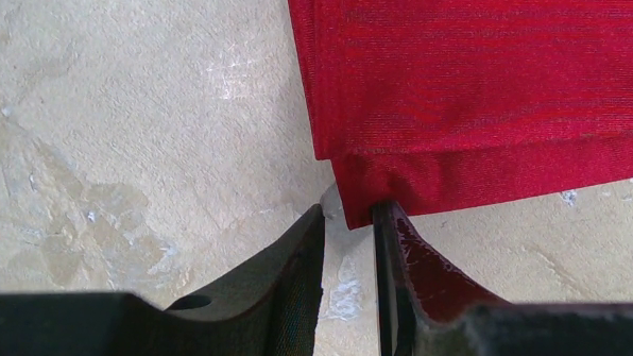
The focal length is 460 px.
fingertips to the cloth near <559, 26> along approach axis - 3.0 centimeters
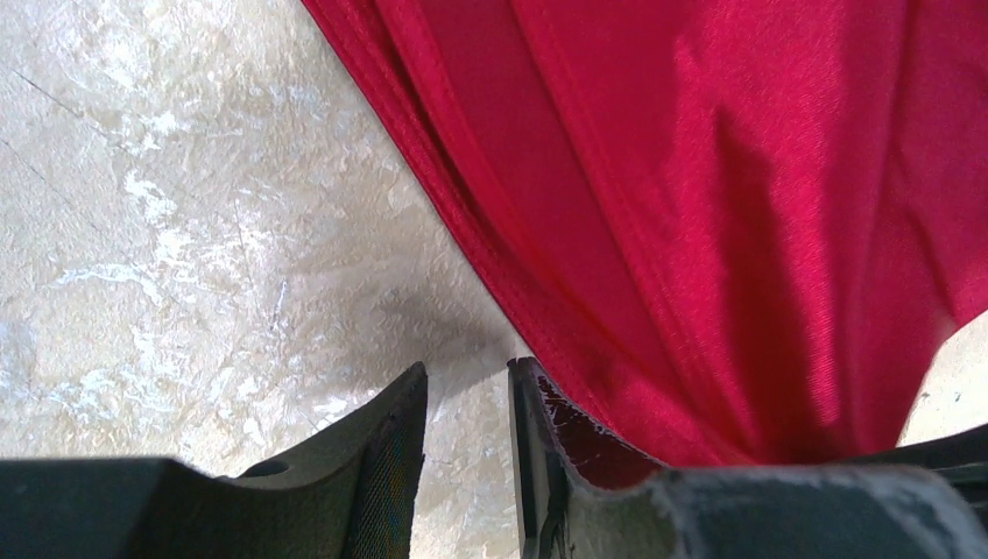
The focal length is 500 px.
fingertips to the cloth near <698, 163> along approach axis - 4.5 centimeters
